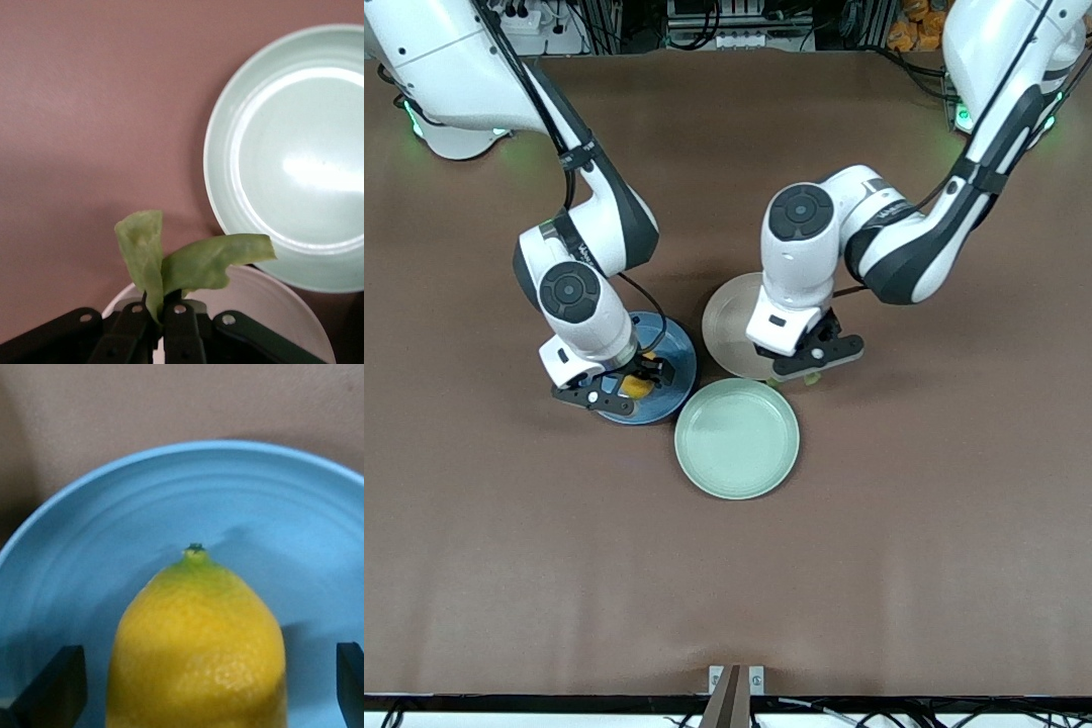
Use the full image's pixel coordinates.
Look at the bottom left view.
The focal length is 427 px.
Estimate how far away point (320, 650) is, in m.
0.172
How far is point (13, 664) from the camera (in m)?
0.168
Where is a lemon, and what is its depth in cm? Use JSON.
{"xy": [197, 663], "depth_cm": 11.9}
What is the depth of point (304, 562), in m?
0.166
